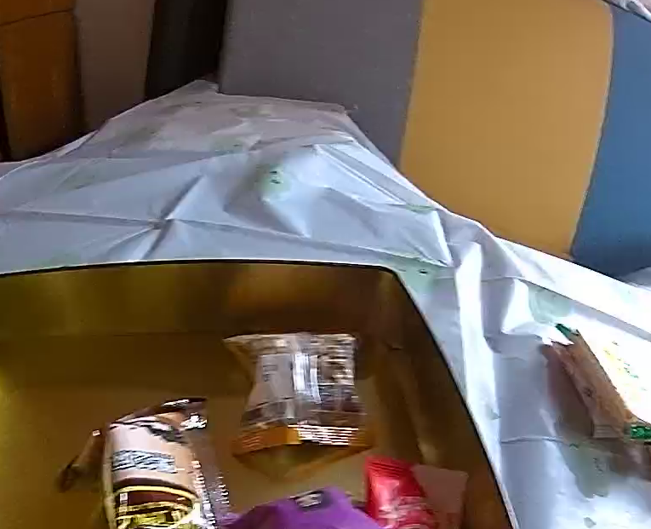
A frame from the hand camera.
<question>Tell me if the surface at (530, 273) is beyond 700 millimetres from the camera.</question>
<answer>No.</answer>
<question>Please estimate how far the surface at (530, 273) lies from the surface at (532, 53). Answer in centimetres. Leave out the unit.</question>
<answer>66.1</answer>
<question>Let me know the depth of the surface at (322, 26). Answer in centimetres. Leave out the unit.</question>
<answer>95.8</answer>
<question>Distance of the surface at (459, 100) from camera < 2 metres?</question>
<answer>Yes.</answer>
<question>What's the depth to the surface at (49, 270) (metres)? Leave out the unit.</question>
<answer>0.278</answer>
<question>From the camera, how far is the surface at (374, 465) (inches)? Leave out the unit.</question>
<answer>8.6</answer>
